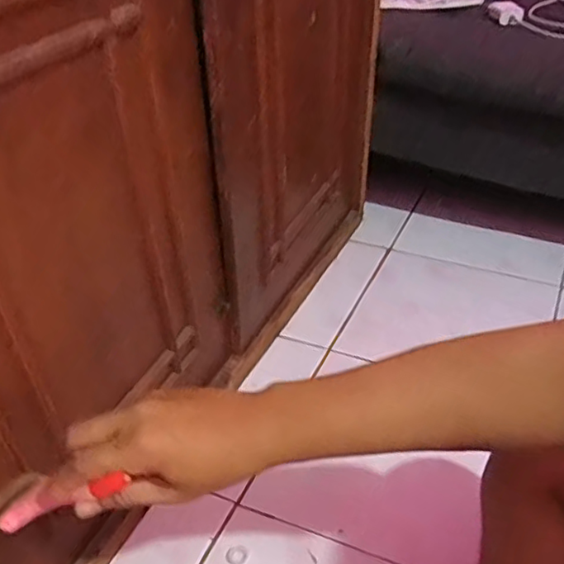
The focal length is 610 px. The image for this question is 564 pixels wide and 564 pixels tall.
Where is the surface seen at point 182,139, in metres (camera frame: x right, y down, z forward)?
(-0.098, -0.135, 0.634)

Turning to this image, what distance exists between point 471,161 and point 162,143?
0.62m

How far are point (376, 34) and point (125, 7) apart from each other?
0.60m

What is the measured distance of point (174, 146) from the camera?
0.63m

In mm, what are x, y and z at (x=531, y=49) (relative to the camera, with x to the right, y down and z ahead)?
(426, -387, 1103)

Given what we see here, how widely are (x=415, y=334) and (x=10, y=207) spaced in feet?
1.95

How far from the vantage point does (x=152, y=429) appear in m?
0.36

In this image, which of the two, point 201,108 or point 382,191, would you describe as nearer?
point 201,108

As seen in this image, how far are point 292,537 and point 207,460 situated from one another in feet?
1.10

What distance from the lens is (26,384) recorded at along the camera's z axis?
487 millimetres

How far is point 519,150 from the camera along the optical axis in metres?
0.98

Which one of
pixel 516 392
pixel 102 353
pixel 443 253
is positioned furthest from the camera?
pixel 443 253

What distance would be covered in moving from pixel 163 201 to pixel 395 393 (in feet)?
1.16

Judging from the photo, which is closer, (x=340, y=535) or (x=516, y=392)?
(x=516, y=392)

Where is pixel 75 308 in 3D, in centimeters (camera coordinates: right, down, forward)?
(-17.9, 2.5, 53.8)

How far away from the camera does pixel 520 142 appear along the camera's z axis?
0.97m

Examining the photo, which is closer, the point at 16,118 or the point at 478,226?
the point at 16,118

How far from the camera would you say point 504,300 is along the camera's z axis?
3.277 ft

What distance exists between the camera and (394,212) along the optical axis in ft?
3.99

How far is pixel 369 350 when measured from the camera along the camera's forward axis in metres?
0.88

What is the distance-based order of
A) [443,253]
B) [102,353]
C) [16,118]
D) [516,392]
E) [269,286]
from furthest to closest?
[443,253] → [269,286] → [102,353] → [16,118] → [516,392]

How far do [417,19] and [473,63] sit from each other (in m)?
0.13

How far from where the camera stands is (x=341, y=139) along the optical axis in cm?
106.6
